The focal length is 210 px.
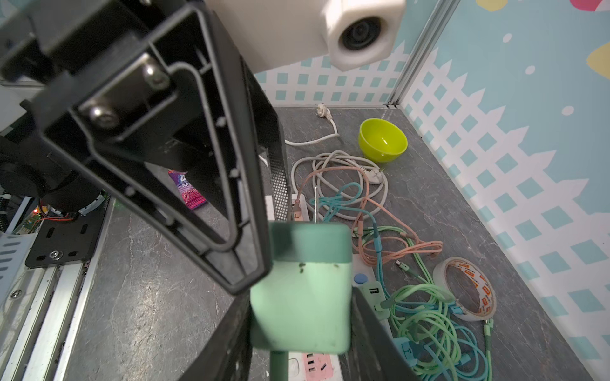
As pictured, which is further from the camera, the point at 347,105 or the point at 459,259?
the point at 347,105

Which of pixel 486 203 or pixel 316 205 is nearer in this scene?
pixel 316 205

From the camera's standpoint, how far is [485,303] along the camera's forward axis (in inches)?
14.08

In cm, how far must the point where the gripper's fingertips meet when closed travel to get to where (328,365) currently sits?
22.9

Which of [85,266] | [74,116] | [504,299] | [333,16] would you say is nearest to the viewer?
[74,116]

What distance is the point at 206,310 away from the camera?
29.6cm

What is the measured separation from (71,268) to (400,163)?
25.07 inches

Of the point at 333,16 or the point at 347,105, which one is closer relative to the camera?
the point at 333,16

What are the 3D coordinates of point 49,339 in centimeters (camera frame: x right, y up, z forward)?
(-30.0, -17.4, 25.6)

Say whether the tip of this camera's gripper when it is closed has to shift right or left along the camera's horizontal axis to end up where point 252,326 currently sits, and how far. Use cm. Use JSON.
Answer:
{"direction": "left", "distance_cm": 1.9}

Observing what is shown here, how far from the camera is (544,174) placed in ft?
1.302

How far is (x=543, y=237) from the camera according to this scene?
0.405 m

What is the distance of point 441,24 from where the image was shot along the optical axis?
1.795 ft

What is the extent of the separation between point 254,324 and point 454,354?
0.283 meters

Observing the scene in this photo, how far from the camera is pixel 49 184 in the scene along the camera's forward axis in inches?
10.30

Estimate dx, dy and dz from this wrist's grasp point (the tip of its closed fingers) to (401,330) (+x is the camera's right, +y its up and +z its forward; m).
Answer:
(0.127, -0.121, 0.173)

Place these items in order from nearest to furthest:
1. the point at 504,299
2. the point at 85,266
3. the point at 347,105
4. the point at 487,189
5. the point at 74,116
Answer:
the point at 74,116, the point at 85,266, the point at 504,299, the point at 487,189, the point at 347,105

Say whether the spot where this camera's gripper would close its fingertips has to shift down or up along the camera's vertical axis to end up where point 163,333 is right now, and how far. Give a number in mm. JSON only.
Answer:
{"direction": "down", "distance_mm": 129}

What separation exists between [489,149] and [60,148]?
65.2 centimetres

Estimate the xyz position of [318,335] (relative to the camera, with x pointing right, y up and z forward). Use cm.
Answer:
(0.7, -5.3, 7.9)

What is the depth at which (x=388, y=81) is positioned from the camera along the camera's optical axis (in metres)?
0.676

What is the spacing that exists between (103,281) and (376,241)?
15.47 inches

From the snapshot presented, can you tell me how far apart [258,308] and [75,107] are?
83mm

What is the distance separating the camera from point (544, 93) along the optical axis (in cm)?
38.9

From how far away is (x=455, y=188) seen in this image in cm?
51.2

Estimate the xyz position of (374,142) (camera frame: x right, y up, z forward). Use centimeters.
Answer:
(18.5, 9.7, 52.8)

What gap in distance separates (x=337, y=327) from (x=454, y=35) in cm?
70.9
